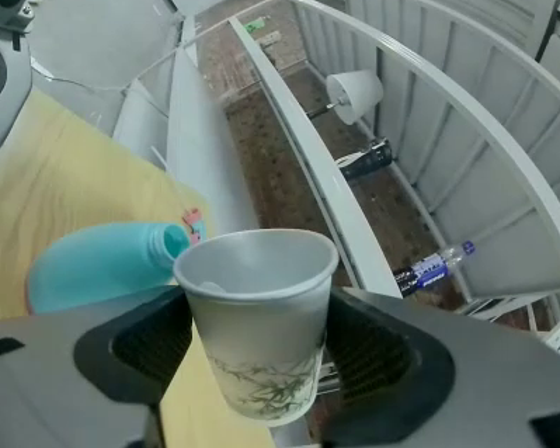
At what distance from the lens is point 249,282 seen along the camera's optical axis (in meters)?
0.11

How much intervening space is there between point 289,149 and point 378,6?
3.424 feet

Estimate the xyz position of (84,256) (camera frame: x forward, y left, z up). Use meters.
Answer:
(0.094, 0.108, -0.023)

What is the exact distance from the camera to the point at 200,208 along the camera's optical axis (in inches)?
16.32

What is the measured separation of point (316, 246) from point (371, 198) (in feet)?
3.48

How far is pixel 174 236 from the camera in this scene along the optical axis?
0.11 metres

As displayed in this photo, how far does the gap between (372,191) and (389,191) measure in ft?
0.28

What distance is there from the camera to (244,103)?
5.059 feet

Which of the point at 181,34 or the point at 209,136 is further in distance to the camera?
the point at 181,34

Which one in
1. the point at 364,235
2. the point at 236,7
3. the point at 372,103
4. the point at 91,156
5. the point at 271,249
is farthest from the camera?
the point at 236,7

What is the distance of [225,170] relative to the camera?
3.284 feet

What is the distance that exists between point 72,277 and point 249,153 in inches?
54.23

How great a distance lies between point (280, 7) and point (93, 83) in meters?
2.75

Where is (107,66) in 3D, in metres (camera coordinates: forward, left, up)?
(1.038, 1.334, 1.157)

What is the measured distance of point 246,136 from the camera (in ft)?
4.67

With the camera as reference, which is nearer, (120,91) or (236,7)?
(120,91)

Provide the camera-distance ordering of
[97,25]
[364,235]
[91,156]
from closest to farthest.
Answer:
[91,156], [364,235], [97,25]

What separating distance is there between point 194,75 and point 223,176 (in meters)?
0.78

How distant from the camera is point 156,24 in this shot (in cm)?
193.4

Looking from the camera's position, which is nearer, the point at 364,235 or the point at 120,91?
the point at 364,235

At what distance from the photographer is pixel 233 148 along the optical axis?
4.210 ft

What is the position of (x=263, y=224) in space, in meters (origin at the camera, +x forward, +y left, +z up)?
(1.182, 0.093, -0.001)

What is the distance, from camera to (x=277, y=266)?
0.11m
